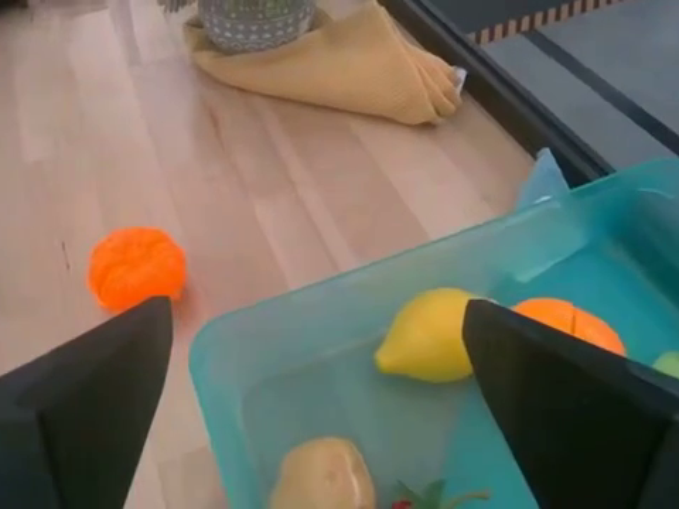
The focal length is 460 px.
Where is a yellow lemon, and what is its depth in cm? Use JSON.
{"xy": [432, 335], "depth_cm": 21.0}
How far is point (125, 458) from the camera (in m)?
0.083
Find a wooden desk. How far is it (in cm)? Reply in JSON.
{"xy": [12, 156], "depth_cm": 34.2}
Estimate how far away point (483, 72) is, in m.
0.336
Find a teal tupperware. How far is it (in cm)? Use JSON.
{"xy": [251, 331], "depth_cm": 19.9}
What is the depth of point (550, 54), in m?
1.732
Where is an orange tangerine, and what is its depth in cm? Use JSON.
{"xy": [137, 266], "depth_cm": 24.1}
